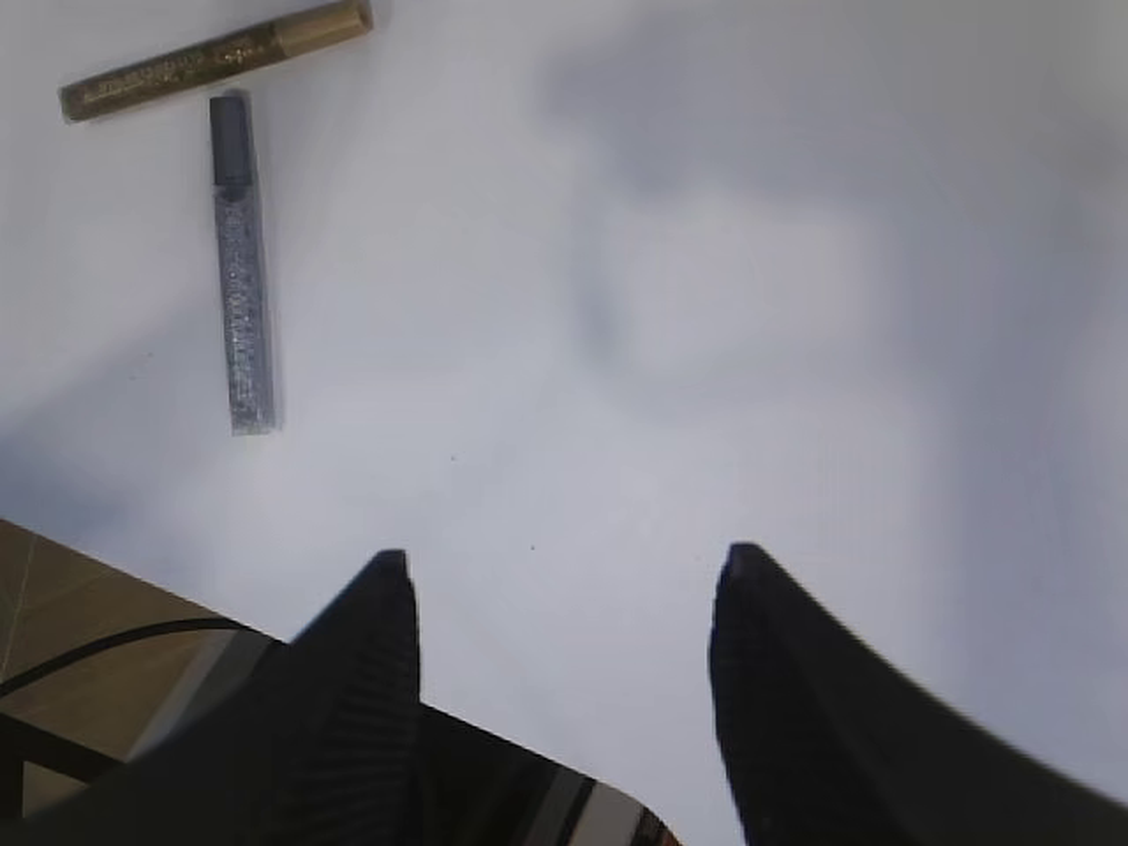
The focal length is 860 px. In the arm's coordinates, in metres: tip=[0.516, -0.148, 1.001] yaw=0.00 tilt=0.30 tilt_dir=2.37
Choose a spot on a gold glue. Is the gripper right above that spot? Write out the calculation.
Gold glue: pixel (217, 59)
Where the gripper would land: (669, 339)
Gap right in the image ≈ -0.173 m
Gap up in the image ≈ 0.101 m
Image right, in the arm's axes = (cos(yaw), sin(yaw)) = (cos(0.00), sin(0.00)) = (1.000, 0.000)
Image up, in the arm's axes = (-sin(yaw), cos(yaw)) = (0.000, 1.000)
Move = gap right · image right + gap up · image up = -0.173 · (1.000, 0.000) + 0.101 · (0.000, 1.000) = (-0.173, 0.101) m
New position = tip + move = (0.516, -0.148) + (-0.173, 0.101) = (0.343, -0.047) m
Length of the move = √((-0.173)² + 0.101²) = 0.200 m
Lined up (within 0.02 m)? 0.200 ≥ 0.02, so no
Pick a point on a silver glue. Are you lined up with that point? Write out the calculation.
Silver glue: pixel (240, 265)
Where the gripper would land: (669, 339)
Gap right in the image ≈ -0.167 m
Gap up in the image ≈ 0.025 m
Image right, in the arm's axes = (cos(yaw), sin(yaw)) = (cos(0.00), sin(0.00)) = (1.000, 0.000)
Image up, in the arm's axes = (-sin(yaw), cos(yaw)) = (0.000, 1.000)
Move = gap right · image right + gap up · image up = -0.167 · (1.000, 0.000) + 0.025 · (0.000, 1.000) = (-0.167, 0.025) m
New position = tip + move = (0.516, -0.148) + (-0.167, 0.025) = (0.349, -0.123) m
Length of the move = √((-0.167)² + 0.025²) = 0.169 m
Lined up (within 0.02 m)? 0.169 ≥ 0.02, so no
